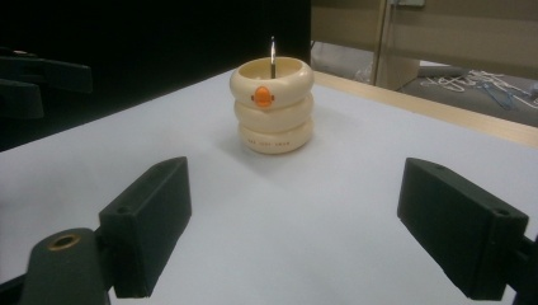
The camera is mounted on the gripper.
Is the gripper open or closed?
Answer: The gripper is open.
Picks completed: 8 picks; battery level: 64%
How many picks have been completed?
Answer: 8 picks have been completed.
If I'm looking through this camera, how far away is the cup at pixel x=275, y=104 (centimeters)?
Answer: 30.9 centimeters
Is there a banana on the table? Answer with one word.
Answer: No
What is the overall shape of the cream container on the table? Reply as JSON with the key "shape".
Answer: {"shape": "cylindrical"}
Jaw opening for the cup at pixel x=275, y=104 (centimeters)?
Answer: 9.5 centimeters
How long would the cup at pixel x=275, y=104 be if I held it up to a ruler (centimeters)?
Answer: 13.6 centimeters
